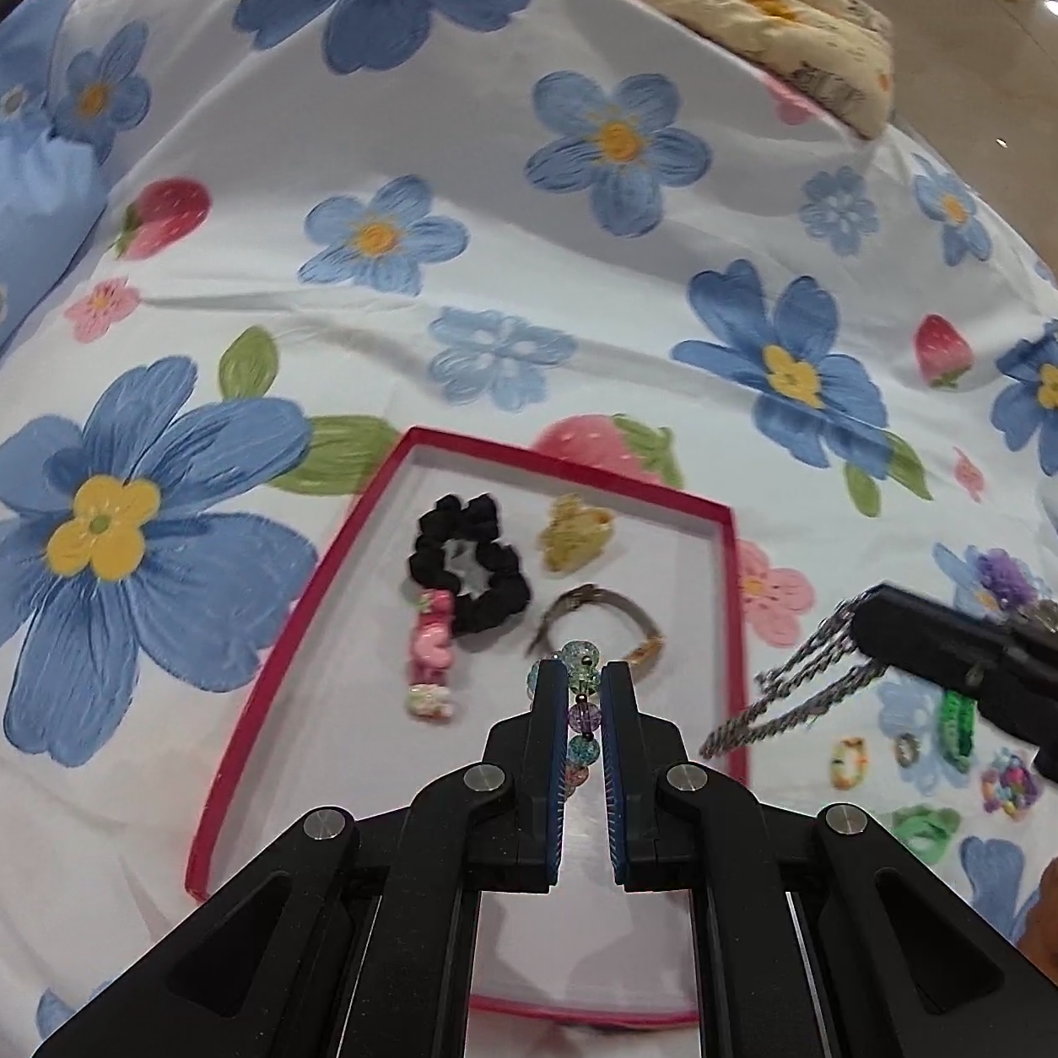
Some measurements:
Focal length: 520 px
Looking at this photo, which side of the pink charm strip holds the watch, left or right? right
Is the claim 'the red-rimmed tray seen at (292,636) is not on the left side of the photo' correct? no
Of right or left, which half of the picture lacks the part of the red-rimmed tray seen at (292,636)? right
